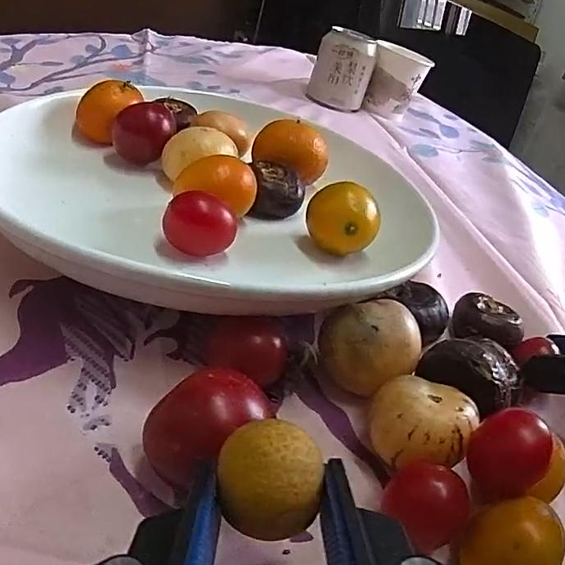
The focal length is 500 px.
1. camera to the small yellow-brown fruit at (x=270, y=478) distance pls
11 cm
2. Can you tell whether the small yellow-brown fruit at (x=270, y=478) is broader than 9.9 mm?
yep
